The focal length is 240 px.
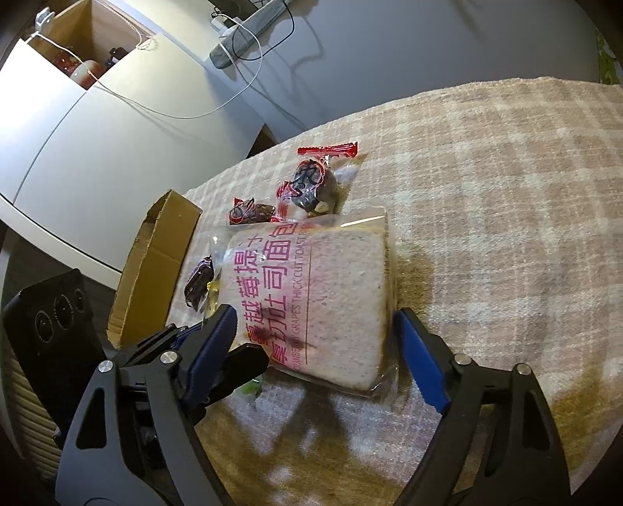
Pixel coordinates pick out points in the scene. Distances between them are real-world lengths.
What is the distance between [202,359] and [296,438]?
98 mm

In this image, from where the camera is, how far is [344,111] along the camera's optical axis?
643 millimetres

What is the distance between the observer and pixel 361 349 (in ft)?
0.309

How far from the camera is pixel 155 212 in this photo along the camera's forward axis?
40.5 cm

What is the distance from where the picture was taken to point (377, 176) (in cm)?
17.6

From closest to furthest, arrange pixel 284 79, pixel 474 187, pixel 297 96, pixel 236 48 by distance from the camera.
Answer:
1. pixel 474 187
2. pixel 236 48
3. pixel 284 79
4. pixel 297 96

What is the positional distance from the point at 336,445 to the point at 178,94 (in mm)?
762

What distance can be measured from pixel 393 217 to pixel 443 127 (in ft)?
0.302

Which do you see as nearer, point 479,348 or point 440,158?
point 479,348

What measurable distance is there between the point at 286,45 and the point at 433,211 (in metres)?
0.619

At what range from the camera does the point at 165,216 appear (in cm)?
30.4

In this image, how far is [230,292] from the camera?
0.420ft

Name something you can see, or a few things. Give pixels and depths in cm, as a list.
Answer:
- bagged toast (323, 296): 10.3 cm

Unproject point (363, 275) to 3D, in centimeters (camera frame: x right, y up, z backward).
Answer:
(2.1, -1.2, -9.8)

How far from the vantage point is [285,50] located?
1.568 ft

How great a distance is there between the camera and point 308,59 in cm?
49.7

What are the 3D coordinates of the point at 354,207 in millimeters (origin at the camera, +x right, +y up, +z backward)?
(31, 29, -177)
